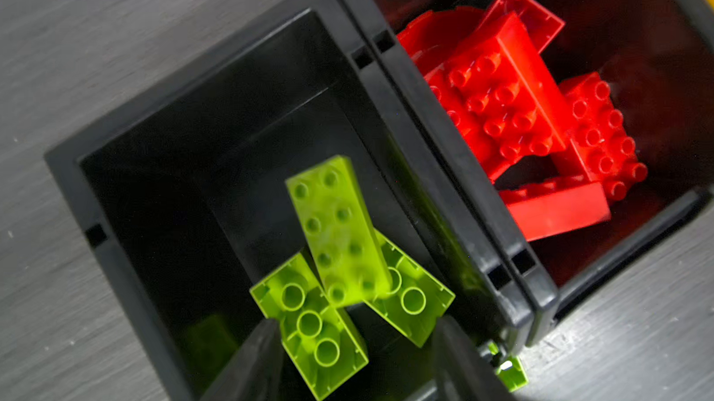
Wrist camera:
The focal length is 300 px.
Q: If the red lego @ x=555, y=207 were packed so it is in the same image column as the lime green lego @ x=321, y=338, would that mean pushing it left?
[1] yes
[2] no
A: 1
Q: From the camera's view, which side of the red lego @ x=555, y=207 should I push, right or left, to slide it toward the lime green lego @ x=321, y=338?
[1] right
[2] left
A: 1
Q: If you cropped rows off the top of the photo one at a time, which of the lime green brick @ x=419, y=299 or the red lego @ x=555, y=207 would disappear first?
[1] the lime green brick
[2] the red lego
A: 2
